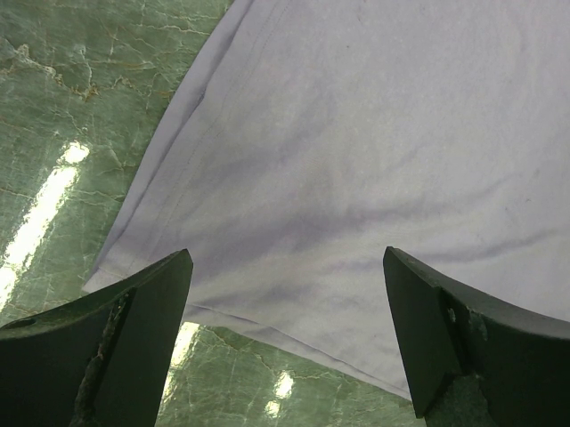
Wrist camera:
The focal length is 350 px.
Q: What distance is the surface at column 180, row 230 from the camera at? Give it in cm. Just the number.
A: 21.7
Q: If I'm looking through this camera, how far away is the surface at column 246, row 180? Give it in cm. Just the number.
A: 23.1
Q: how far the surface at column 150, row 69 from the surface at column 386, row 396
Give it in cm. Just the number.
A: 31.8
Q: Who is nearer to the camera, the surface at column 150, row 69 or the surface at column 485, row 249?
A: surface at column 150, row 69
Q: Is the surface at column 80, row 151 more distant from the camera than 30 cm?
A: Nope.
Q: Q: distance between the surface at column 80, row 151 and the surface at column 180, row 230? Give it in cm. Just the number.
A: 7.0
